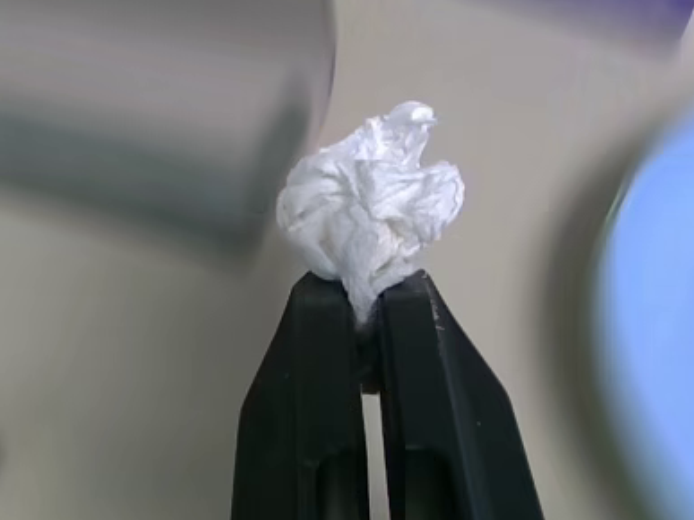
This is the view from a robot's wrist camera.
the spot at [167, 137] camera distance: 8.4 inches
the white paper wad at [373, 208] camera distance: 4.5 inches
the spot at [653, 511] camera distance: 5.8 inches
